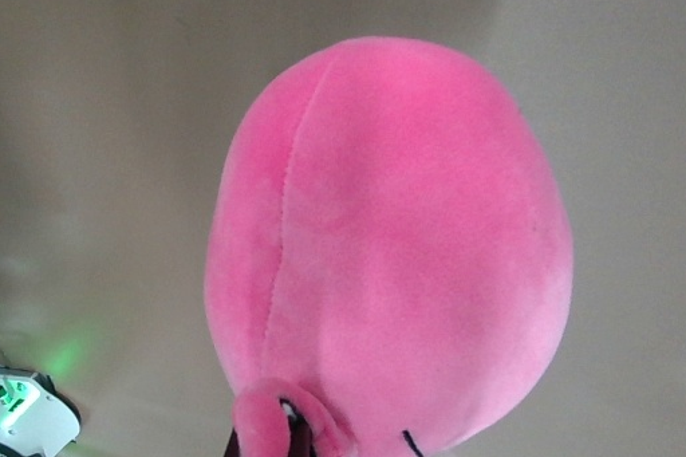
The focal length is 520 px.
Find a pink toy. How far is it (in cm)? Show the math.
Location: (389, 264)
Edge pixels: (210, 328), (570, 289)
Span in pixels = sqrt((570 - 210)^2 + (328 - 289)^2) = 362 px
Actual span: about 12.1 cm
Depth = focal length * actual span / span in pixels = 520 * 12.1 / 362 = 17.4 cm
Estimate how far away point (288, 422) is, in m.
0.135
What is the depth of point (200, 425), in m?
0.820
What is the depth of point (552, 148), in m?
0.428
